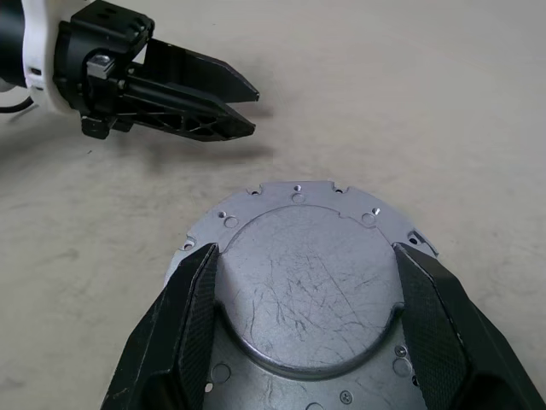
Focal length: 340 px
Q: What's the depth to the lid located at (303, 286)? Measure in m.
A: 0.100 m
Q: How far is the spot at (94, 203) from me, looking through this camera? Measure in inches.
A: 8.2 in
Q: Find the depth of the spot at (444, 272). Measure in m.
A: 0.085 m
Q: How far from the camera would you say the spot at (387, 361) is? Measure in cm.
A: 8.8 cm
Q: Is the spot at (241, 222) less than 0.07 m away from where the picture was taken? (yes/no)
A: no
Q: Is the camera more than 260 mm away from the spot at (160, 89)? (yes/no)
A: no
